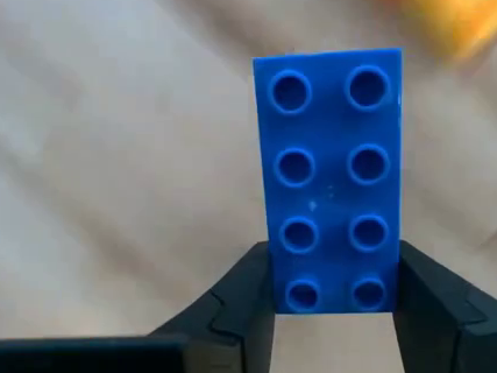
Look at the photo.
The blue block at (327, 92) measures 3.1 centimeters across.
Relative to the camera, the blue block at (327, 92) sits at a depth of 8.3 centimeters.
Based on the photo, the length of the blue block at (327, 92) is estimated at 6.2 centimeters.
